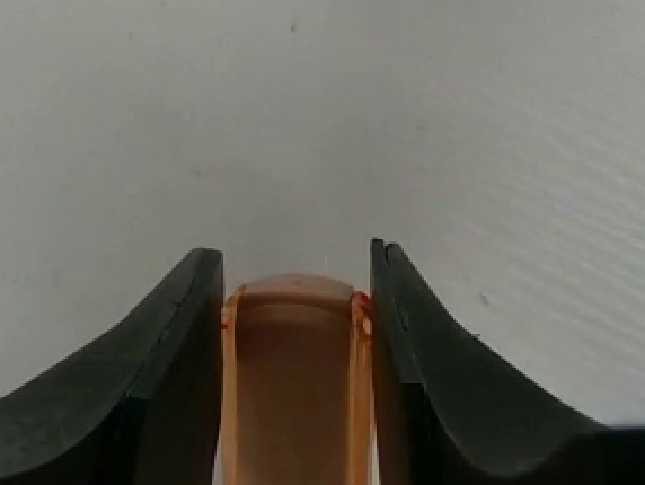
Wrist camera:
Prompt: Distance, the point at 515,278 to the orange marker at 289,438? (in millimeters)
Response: About 85mm.

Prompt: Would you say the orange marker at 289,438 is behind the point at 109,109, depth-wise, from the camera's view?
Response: No.

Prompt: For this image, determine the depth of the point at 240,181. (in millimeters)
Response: About 220mm.

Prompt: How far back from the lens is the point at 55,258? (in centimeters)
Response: About 24cm.

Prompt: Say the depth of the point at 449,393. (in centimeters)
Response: About 9cm.

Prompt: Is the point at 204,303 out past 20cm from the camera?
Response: No.

